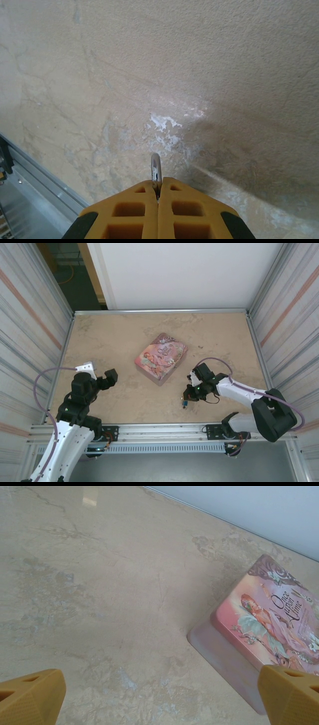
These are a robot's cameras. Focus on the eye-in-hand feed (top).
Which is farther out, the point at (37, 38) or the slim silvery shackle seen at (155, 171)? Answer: the point at (37, 38)
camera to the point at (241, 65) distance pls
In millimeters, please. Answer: 76 millimeters
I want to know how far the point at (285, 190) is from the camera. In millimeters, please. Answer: 83 millimeters
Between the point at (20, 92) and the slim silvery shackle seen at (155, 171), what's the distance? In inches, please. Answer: 7.8 inches
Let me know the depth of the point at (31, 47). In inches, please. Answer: 6.4 inches
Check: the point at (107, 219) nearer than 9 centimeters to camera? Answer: yes
